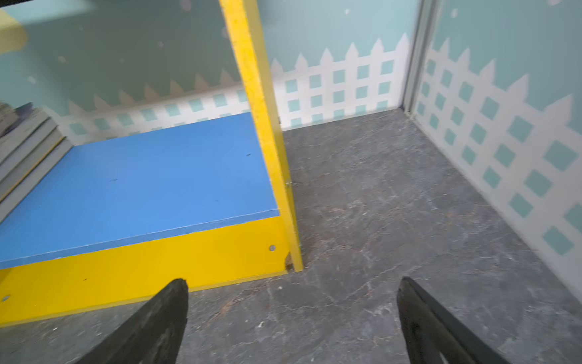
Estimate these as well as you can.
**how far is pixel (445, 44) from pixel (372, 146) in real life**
0.237m

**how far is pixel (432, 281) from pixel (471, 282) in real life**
0.046m

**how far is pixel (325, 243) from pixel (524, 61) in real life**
0.375m

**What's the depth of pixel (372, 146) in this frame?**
0.486m

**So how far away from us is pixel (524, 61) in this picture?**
0.302m

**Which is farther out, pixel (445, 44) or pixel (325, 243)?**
pixel (445, 44)

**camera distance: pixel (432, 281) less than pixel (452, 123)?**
yes

